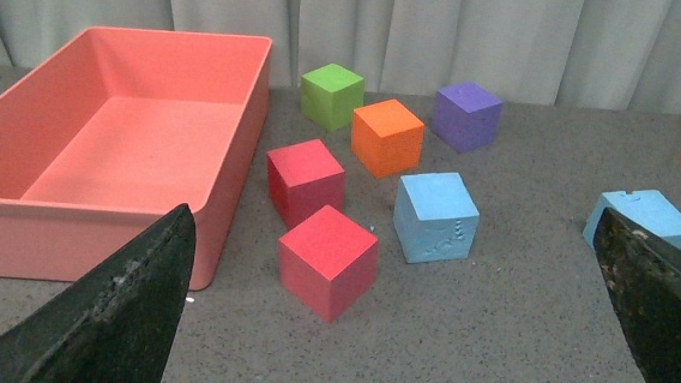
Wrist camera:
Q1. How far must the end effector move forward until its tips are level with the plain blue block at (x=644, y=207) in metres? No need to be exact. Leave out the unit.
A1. 0.27

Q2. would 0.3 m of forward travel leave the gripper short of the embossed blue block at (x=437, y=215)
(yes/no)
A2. No

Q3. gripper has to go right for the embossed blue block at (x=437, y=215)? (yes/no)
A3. Yes

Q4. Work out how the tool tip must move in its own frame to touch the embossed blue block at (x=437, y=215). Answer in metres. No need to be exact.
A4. right 0.07, down 0.21, forward 0.25

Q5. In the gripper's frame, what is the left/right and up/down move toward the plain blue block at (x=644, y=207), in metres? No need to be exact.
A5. right 0.26, down 0.21

